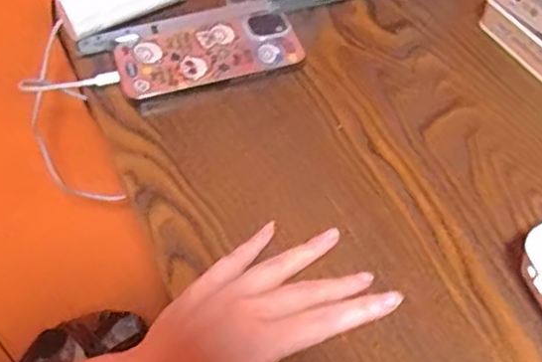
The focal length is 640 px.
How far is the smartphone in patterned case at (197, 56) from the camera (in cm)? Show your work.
Edges: (119, 74), (295, 32)
Real span ≈ 14.8 cm
Span in the image = √((295 - 119)² + (74 - 32)²) = 181 px
Depth = focal length × real span / span in the image = 640 × 14.8 / 181 = 52.3 cm
